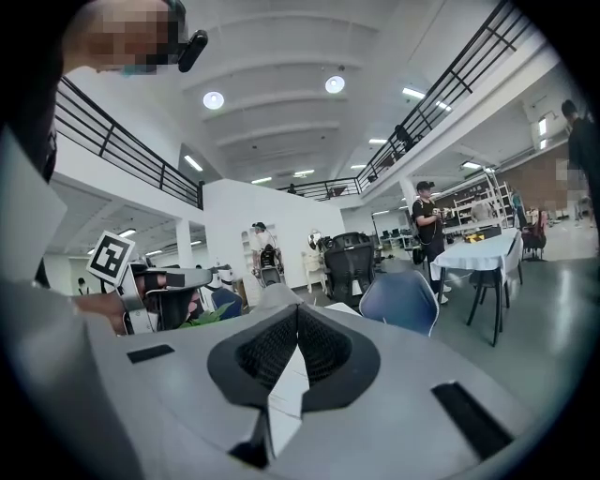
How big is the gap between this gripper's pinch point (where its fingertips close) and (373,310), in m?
0.87

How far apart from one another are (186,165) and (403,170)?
24.245ft

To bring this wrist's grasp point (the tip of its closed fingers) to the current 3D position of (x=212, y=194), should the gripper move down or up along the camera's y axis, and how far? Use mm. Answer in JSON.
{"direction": "up", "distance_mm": 1294}

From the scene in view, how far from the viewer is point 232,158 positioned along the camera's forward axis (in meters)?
5.55

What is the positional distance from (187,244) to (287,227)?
8.045 ft

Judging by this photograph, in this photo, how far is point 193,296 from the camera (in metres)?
0.19

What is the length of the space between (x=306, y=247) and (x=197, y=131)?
16.839ft

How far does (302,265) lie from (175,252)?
5841 mm

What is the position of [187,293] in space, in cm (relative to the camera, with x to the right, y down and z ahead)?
(-17.4, 8.8, 17.7)

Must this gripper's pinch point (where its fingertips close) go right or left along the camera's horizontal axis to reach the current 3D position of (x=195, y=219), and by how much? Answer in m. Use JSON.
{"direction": "left", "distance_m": 2.698}

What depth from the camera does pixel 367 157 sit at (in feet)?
21.32

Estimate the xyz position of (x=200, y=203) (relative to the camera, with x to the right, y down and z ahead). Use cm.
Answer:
(-292.5, -97.9, 359.4)

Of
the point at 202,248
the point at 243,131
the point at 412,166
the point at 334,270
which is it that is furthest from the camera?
the point at 202,248

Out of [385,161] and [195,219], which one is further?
[385,161]

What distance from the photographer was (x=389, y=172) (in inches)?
131.12

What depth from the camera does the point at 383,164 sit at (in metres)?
4.01

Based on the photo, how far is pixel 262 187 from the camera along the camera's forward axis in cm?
370.7

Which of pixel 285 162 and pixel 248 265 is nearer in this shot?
pixel 248 265

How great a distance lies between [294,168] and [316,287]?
6.48m

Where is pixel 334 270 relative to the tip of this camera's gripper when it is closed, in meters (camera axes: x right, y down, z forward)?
(0.361, 0.291, 1.312)

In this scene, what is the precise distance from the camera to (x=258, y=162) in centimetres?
626.1

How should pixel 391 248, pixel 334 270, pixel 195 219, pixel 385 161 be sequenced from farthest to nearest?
pixel 391 248 → pixel 385 161 → pixel 195 219 → pixel 334 270

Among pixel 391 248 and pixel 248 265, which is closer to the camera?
pixel 248 265

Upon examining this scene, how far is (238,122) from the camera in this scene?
3.94 meters

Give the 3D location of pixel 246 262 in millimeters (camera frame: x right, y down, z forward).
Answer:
(-1351, 646, 3391)

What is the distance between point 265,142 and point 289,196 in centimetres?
341.2

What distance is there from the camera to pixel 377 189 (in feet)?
13.67
